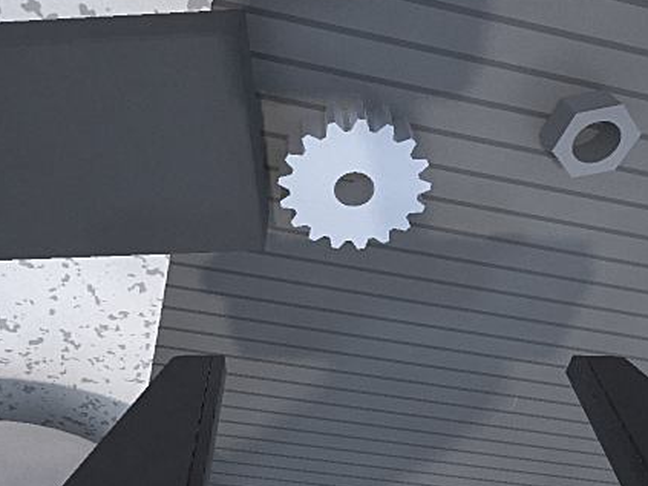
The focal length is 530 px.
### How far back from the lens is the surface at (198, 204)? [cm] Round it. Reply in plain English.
In camera coordinates, the surface at (198, 204) has a depth of 13cm.

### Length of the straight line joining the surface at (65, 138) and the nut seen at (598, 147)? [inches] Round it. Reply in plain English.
Taking depth into account, the surface at (65, 138) and the nut seen at (598, 147) are 5in apart.

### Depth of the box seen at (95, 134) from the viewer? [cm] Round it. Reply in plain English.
Looking through the camera, the box seen at (95, 134) is about 12cm away.

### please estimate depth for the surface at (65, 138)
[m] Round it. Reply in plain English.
The surface at (65, 138) lies at roughly 0.12m from the camera.

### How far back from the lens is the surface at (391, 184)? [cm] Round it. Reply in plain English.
The surface at (391, 184) appears at a camera distance of 14cm.

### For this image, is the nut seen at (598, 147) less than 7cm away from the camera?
no

